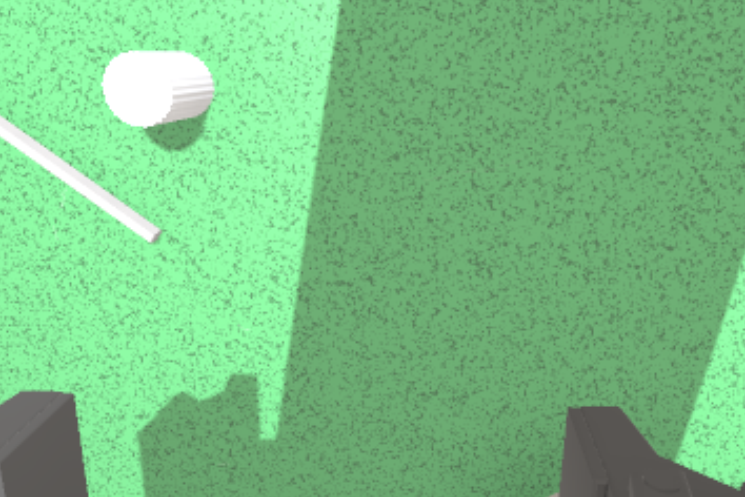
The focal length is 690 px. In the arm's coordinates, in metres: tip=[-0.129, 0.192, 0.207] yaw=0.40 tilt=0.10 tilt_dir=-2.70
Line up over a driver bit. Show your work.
Driver bit: pixel (45, 158)
Going straight down, the gripper lands at: (419, 251)
Error right in the image ≈ -0.121 m
Error up in the image ≈ 0.025 m
Image right, in the arm's axes = (cos(yaw), sin(yaw)) = (cos(0.40), sin(0.40)) = (0.921, 0.389)
Image up, in the arm's axes = (-sin(yaw), cos(yaw)) = (-0.389, 0.921)
Move = error right · image right + error up · image up = -0.121 · (0.921, 0.389) + 0.025 · (-0.389, 0.921) = (-0.121, -0.024) m
Goal = tip + move = (-0.129, 0.192) + (-0.121, -0.024) = (-0.250, 0.168) m
Distance to move = √((-0.121)² + (-0.024)²) = 0.123 m
Already lined up (within 0.02 m)? 0.123 ≥ 0.02, so no
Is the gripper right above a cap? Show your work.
Cap: pixel (156, 87)
Going straight down, the gripper lands at: (419, 251)
Error right in the image ≈ -0.070 m
Error up in the image ≈ 0.050 m
Image right, in the arm's axes = (cos(yaw), sin(yaw)) = (cos(0.40), sin(0.40)) = (0.921, 0.389)
Image up, in the arm's axes = (-sin(yaw), cos(yaw)) = (-0.389, 0.921)
Move = error right · image right + error up · image up = -0.070 · (0.921, 0.389) + 0.050 · (-0.389, 0.921) = (-0.084, 0.019) m
Goal = tip + move = (-0.129, 0.192) + (-0.084, 0.019) = (-0.213, 0.211) m
Distance to move = √((-0.084)² + 0.019²) = 0.086 m
Lined up (within 0.02 m)? 0.086 ≥ 0.02, so no
